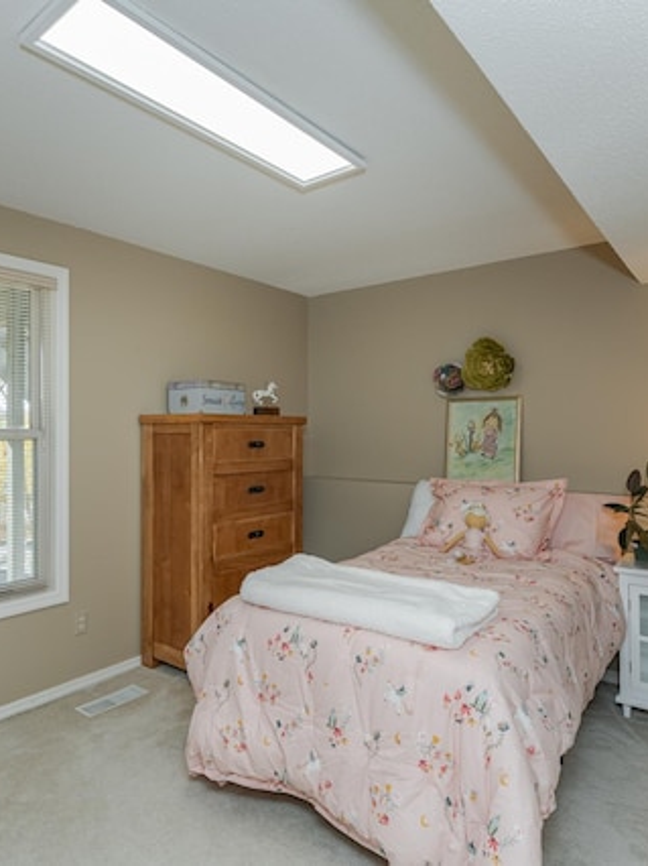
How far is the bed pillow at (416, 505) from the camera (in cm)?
367.8
